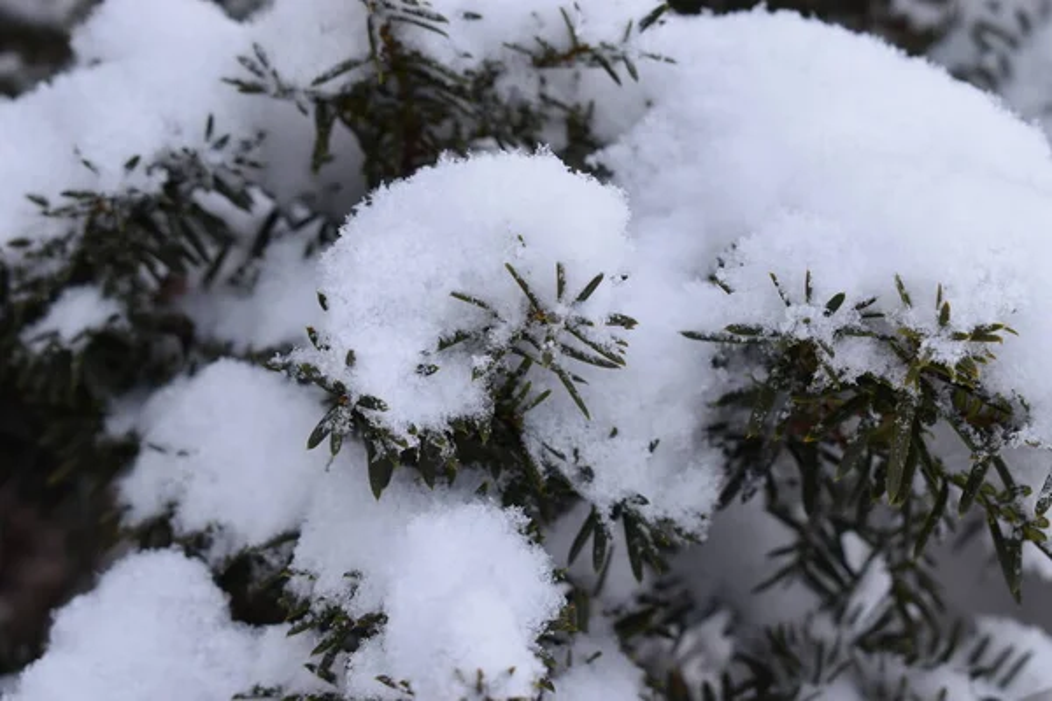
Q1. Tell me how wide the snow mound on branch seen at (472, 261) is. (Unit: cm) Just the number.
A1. 10.2

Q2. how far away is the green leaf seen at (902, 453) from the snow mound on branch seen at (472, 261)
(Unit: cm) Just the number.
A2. 10.3

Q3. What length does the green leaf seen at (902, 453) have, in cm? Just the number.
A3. 2.3

